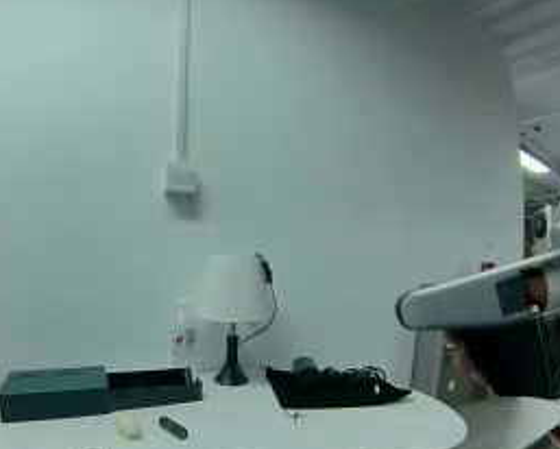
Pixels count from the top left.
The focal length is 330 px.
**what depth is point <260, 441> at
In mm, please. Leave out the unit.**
540

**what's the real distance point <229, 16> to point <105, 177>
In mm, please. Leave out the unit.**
694

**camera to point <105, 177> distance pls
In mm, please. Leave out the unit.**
851

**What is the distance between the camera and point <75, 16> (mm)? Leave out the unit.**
852

